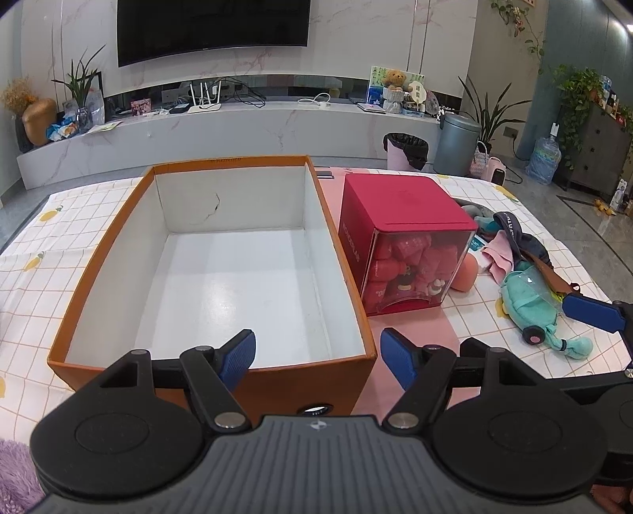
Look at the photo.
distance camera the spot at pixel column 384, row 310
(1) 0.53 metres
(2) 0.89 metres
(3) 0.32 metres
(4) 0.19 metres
3
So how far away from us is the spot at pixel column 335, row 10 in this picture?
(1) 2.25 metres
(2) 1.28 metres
2
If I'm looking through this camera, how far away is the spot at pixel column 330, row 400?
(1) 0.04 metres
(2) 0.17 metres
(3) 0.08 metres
2
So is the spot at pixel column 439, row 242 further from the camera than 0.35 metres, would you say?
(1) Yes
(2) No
2
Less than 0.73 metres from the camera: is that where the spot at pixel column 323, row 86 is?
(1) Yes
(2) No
2
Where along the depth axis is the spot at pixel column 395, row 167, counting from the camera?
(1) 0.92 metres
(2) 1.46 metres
2
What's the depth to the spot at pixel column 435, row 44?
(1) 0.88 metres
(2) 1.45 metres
2
